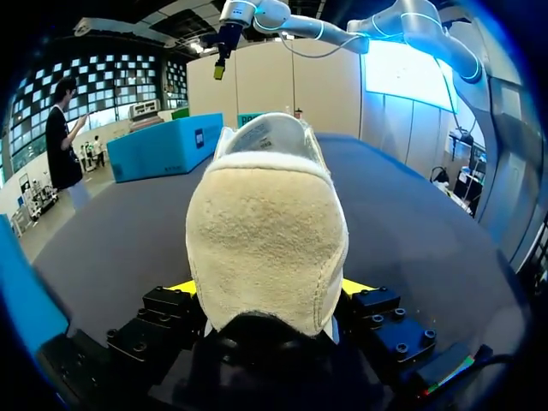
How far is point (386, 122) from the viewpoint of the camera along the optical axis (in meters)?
1.755

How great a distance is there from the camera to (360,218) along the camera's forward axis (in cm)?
22.7

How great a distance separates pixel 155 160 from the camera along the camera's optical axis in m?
0.389

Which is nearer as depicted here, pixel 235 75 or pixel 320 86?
pixel 320 86

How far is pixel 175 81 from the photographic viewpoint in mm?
4690

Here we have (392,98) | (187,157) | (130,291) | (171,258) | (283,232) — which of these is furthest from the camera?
(392,98)

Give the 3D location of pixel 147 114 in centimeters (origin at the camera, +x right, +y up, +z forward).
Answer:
(-250.1, 191.1, 261.3)

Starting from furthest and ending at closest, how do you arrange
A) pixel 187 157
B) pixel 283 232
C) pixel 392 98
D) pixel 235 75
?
pixel 235 75, pixel 392 98, pixel 187 157, pixel 283 232

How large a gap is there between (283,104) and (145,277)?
2304 mm

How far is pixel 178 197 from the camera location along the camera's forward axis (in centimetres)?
30.2

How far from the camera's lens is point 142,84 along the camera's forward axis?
401.7cm

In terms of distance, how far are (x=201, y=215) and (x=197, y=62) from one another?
2.975 metres

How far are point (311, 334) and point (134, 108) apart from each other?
4066mm

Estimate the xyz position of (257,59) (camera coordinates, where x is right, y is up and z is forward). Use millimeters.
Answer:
(-194, 1909, 1711)

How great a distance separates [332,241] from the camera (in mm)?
64

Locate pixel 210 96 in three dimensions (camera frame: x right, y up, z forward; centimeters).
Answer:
(-88.6, 161.2, 210.2)

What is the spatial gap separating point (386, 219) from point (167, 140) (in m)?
0.477

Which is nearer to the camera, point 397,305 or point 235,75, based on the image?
point 397,305

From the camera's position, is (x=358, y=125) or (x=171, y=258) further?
(x=358, y=125)

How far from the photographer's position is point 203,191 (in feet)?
0.208

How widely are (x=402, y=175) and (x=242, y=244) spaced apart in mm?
482

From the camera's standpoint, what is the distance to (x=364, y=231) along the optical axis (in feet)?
0.664

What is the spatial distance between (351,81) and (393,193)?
2.069m
